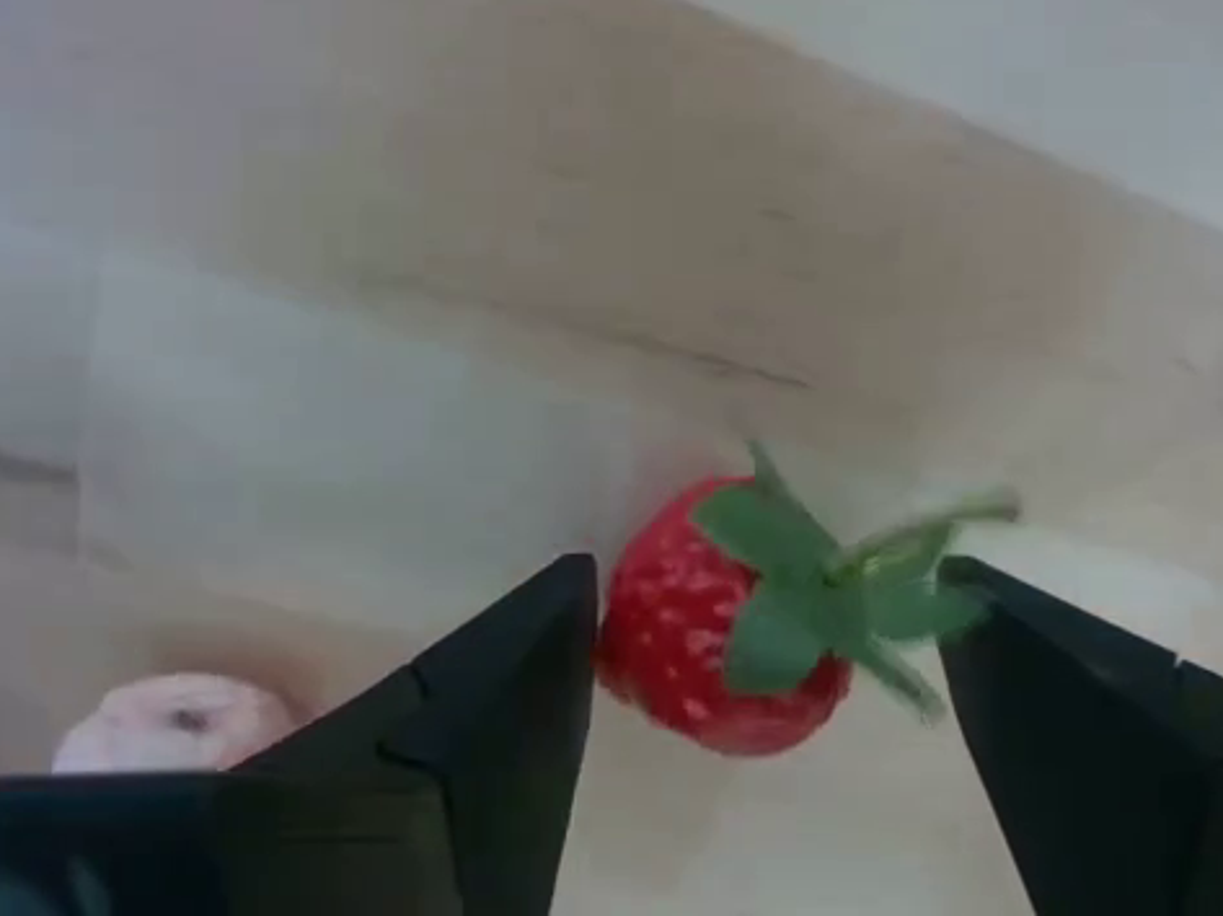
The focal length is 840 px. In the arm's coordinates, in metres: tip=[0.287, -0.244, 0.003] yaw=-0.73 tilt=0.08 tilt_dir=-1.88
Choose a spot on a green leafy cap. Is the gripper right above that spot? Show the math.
Green leafy cap: pixel (782, 627)
Spot straight below the gripper: (792, 593)
Offset right in the image: about -0.002 m
Offset up in the image: about 0.007 m (measured parallel to the ground, though from here the point appears below the landing spot)
Image right, in the arm's axes = (cos(yaw), sin(yaw)) = (cos(-0.73), sin(-0.73)) = (0.745, -0.667)
Image up, in the arm's axes = (-sin(yaw), cos(yaw)) = (0.667, 0.745)
Move = offset right * image right + offset up * image up = -0.002 * (0.745, -0.667) + 0.007 * (0.667, 0.745) = (0.003, 0.007) m
Target = tip + move = (0.287, -0.244) + (0.003, 0.007) = (0.290, -0.237) m
Length of the move = sqrt(0.003^2 + 0.007^2) = 0.008 m
Lined up (within 0.02 m)? 0.008 < 0.02, so yes
